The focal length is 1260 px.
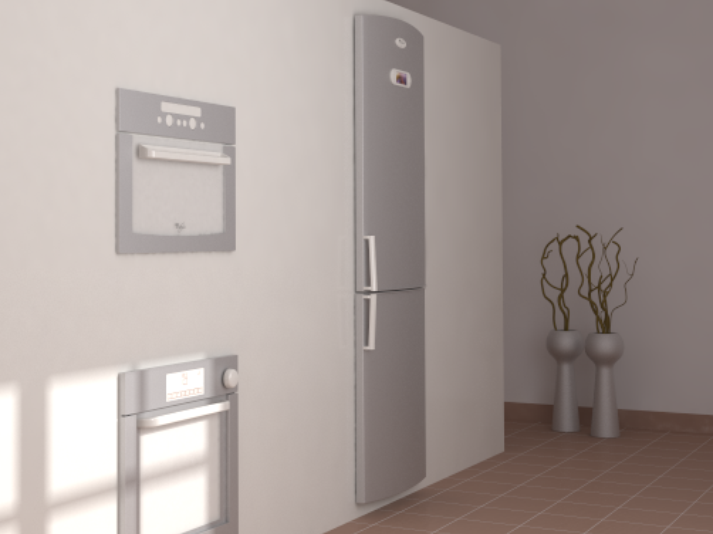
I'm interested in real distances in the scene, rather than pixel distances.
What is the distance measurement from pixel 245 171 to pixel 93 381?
989mm

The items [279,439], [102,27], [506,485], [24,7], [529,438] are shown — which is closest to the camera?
[24,7]

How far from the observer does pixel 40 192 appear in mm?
3127

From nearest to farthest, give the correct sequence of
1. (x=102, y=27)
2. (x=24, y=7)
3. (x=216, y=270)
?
(x=24, y=7) → (x=102, y=27) → (x=216, y=270)

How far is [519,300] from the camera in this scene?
7330mm

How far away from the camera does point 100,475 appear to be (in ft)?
11.1

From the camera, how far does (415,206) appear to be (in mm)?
5126

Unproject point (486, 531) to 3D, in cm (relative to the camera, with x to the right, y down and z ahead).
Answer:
(46, 94, 460)

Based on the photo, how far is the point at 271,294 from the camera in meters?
4.20

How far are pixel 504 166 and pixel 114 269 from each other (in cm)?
425

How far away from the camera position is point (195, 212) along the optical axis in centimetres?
375

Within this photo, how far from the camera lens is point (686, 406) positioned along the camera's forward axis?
22.8ft

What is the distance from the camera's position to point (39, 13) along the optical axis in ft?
10.2

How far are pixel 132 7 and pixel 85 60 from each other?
0.27m

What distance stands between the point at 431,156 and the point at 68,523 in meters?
2.68

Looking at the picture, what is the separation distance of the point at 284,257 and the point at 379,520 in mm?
1136

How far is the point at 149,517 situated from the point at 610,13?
4542mm

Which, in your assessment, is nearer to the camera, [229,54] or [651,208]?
[229,54]

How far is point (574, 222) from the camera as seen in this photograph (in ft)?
23.5

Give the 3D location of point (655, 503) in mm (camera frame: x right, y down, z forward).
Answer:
(1173, 927, 5110)

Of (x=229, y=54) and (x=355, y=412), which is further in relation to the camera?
(x=355, y=412)

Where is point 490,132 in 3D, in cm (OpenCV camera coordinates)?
(65, -65, 611)

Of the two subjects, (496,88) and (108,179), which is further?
(496,88)
